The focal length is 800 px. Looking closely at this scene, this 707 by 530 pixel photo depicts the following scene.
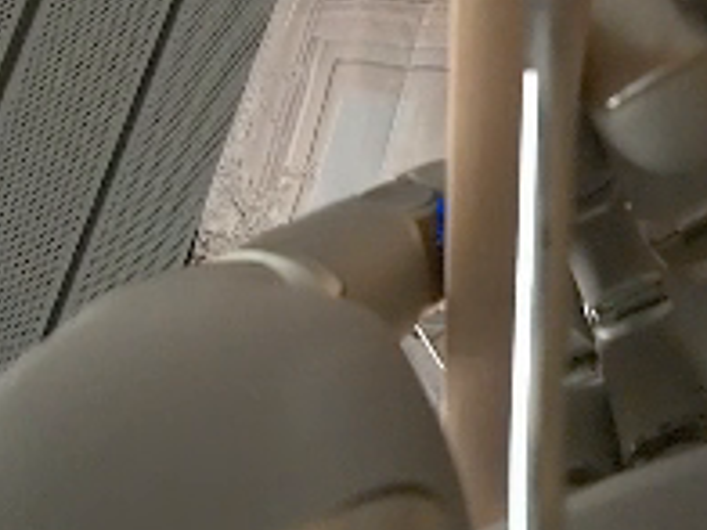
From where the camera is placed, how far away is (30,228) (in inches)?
57.42

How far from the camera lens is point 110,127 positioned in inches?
58.73

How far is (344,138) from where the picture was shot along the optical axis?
2.110ft

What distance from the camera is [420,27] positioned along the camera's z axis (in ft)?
1.998

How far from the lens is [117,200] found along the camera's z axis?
1.532 metres

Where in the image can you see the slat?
[506,9]

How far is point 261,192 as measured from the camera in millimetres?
712

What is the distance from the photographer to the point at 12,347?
4.885ft
